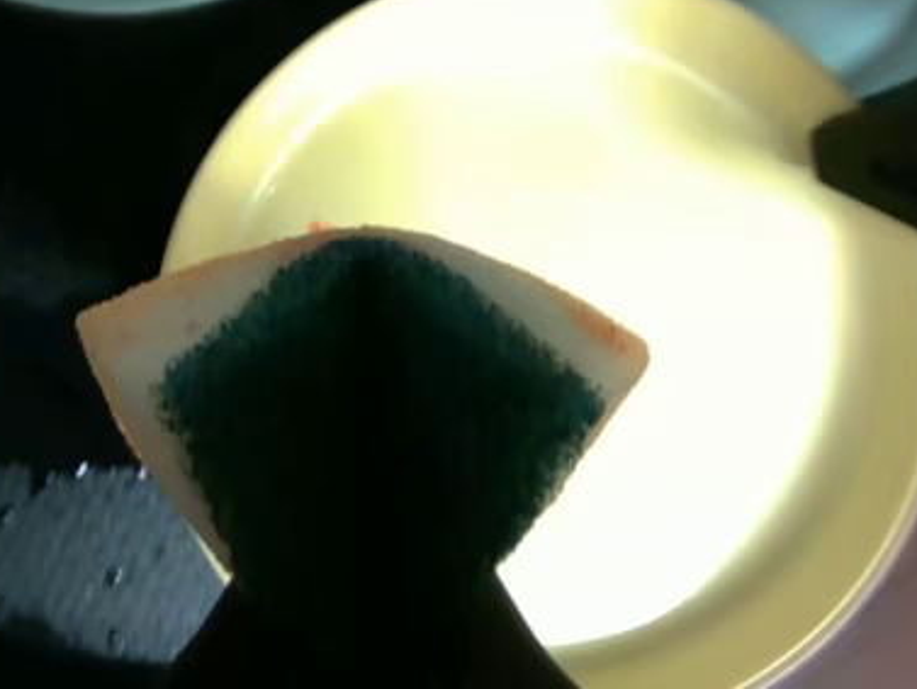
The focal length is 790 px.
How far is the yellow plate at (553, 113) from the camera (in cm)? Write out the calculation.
Actual size ~ 18.0 cm
Edges: (347, 17), (889, 563)
Size in the image = sqrt((889 - 347)**2 + (563 - 17)**2) = 769 px
Depth = focal length * actual size / size in the image = 790 * 18.0 / 769 = 18.5 cm
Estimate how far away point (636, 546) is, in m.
0.20
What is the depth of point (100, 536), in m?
0.21
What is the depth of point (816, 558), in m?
0.19
